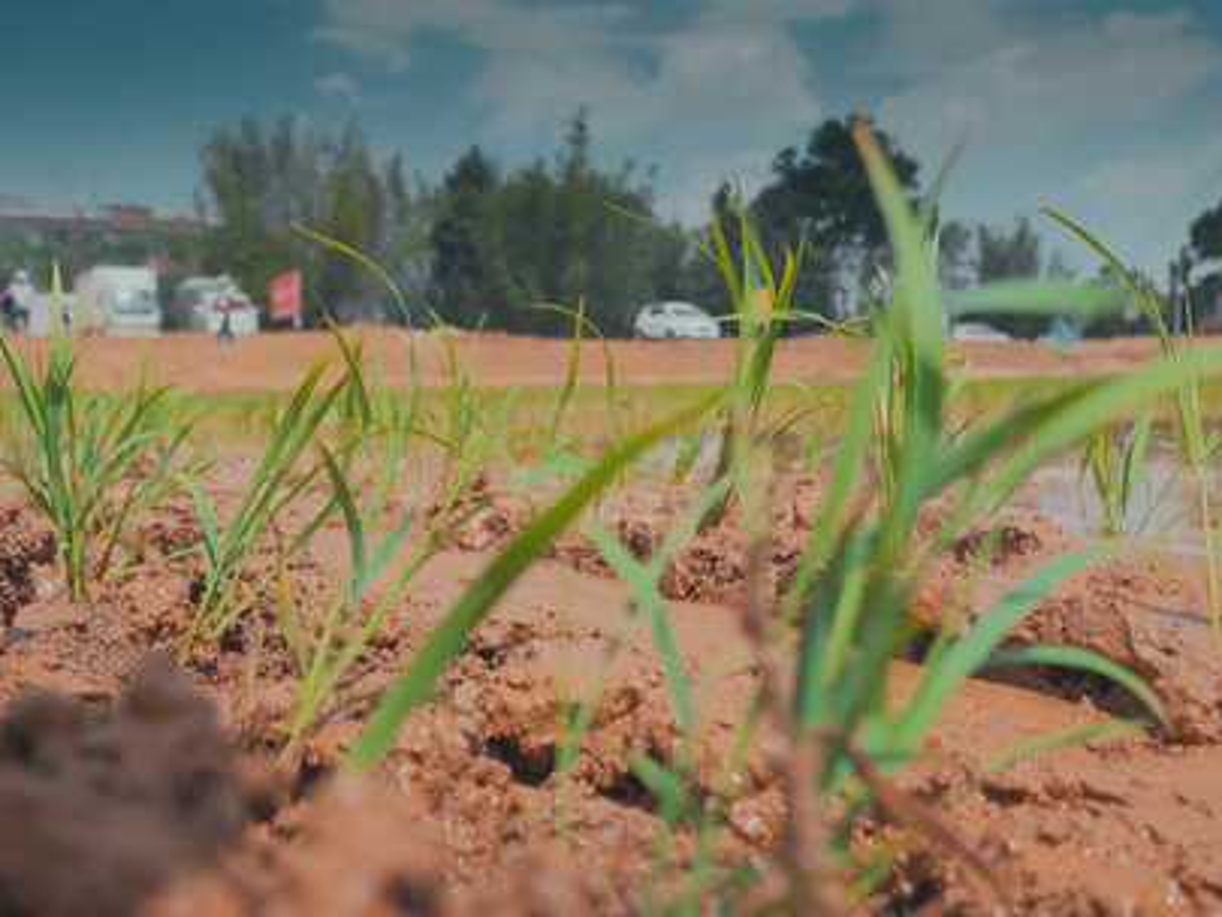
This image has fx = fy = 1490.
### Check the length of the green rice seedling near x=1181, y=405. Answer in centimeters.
24.3 cm

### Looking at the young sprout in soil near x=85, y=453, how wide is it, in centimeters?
9.9 cm

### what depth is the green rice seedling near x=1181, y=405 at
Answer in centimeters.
79.5 cm

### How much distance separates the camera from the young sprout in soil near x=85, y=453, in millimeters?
819 mm

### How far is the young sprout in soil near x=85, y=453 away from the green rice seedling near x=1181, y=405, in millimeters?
594 mm

